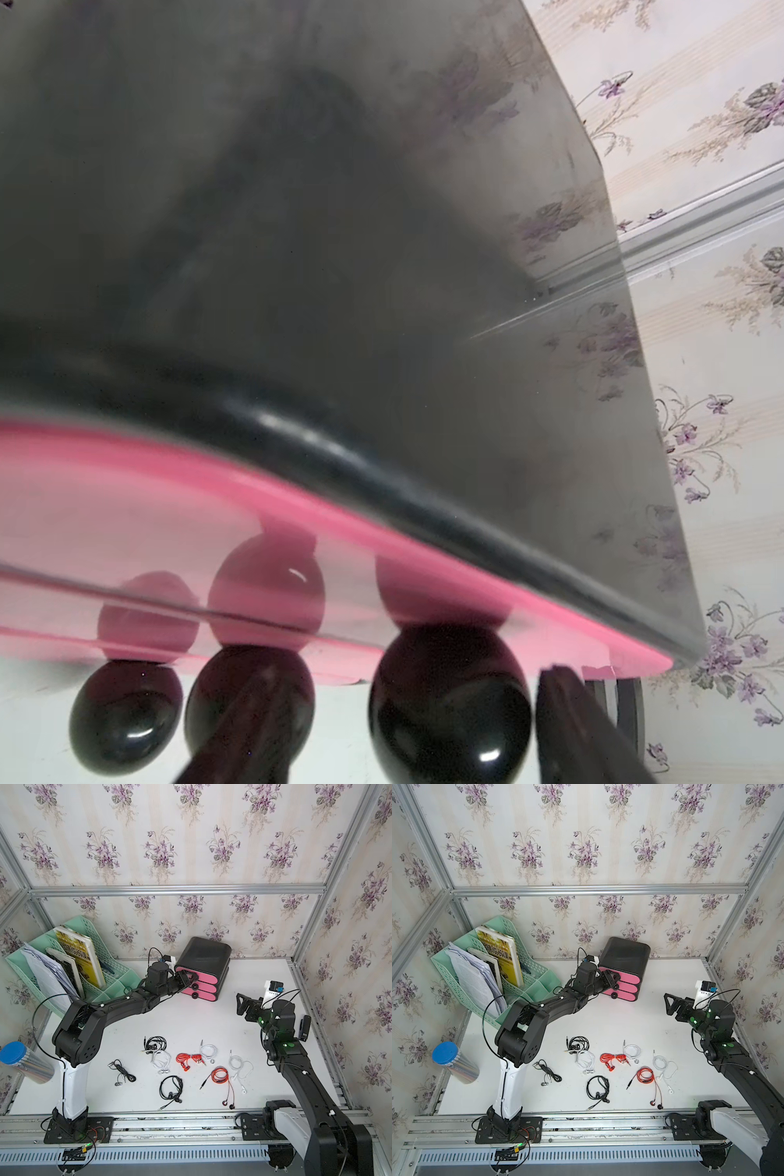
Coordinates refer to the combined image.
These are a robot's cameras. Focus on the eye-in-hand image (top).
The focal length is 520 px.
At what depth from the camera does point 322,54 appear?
2.83 inches

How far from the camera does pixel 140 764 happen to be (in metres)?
0.159

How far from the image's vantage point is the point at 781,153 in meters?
0.498

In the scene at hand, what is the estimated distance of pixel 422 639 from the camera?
9.7cm

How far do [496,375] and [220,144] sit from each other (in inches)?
1.87

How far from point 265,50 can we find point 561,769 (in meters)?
0.103

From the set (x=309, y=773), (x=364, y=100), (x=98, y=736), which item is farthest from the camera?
(x=309, y=773)

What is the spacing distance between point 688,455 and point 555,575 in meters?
0.583

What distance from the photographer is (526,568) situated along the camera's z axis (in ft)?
0.245

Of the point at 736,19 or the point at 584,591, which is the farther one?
the point at 736,19

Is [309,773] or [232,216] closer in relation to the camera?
[232,216]

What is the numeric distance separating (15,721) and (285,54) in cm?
20.3

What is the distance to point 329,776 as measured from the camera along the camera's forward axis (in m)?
0.252

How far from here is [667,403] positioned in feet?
1.935

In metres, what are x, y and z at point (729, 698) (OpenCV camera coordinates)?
(0.355, 0.301, 0.526)

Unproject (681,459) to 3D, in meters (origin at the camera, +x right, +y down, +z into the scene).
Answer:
(0.329, 0.073, 0.576)

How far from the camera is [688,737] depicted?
546 mm
